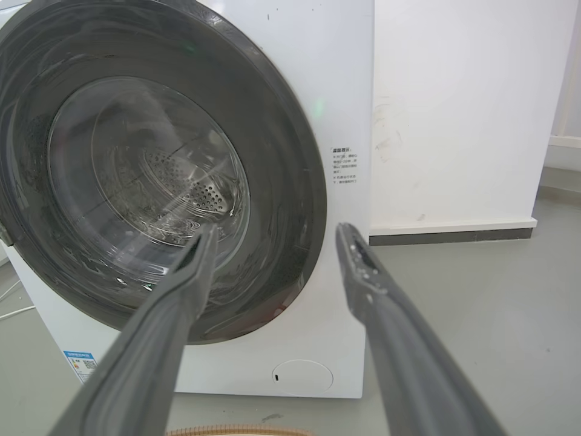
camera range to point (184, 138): 16 inches
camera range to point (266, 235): 15 inches
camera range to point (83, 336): 23 inches
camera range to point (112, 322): 19 inches
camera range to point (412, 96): 34 inches
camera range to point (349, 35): 13 inches
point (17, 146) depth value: 15 inches
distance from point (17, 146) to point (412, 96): 35 inches
